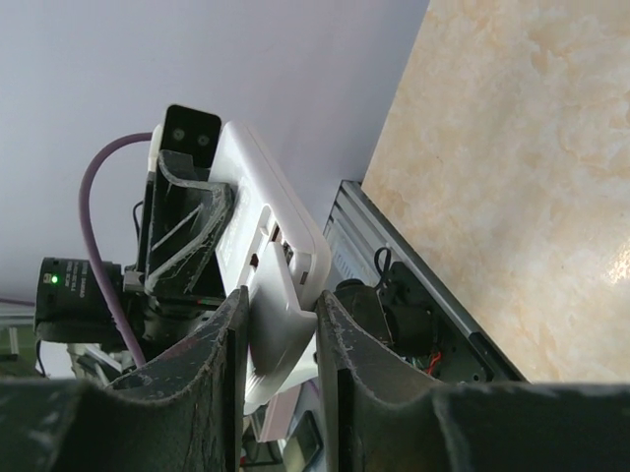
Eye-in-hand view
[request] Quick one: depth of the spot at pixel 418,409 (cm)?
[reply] around 4.2 centimetres
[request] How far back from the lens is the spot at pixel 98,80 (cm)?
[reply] around 52.2 centimetres
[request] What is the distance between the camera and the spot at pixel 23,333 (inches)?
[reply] around 26.1 inches
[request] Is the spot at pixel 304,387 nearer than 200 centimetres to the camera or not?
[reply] yes
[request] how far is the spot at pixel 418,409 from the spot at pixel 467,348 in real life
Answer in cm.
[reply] around 45.5 centimetres
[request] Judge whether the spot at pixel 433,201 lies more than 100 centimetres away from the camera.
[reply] no
